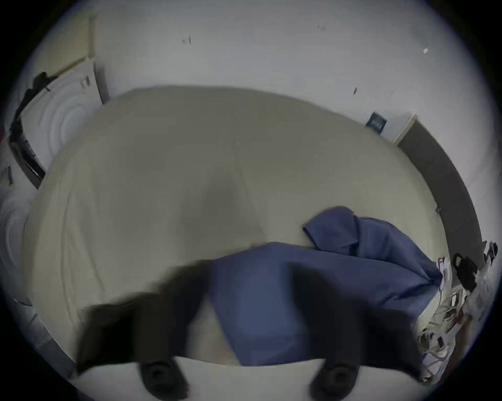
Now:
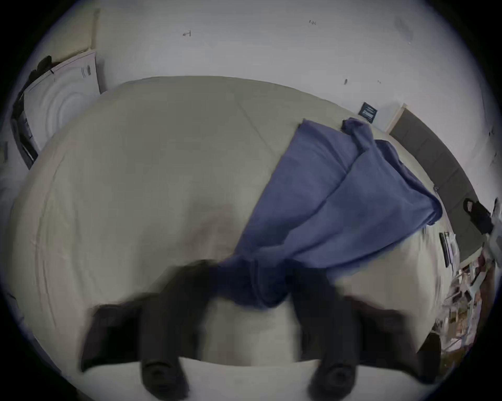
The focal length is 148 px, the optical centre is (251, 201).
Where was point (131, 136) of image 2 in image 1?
[129, 190]
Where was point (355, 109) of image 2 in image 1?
[363, 119]
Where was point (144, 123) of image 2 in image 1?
[140, 171]
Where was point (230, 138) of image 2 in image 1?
[217, 199]
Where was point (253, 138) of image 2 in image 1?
[239, 198]
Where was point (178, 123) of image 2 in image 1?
[170, 175]
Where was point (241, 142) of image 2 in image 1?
[227, 205]
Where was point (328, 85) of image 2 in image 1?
[336, 93]
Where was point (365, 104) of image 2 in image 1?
[374, 114]
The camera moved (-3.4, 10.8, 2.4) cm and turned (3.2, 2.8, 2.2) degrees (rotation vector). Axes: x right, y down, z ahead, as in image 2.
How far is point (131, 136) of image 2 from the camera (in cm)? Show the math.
Match in image 1: (129, 190)
Lens distortion: too large to triangulate
Depth: about 18.0 cm
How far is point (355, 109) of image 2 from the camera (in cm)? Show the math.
Match in image 1: (363, 119)
Lens distortion: too large to triangulate
Depth: about 76.7 cm
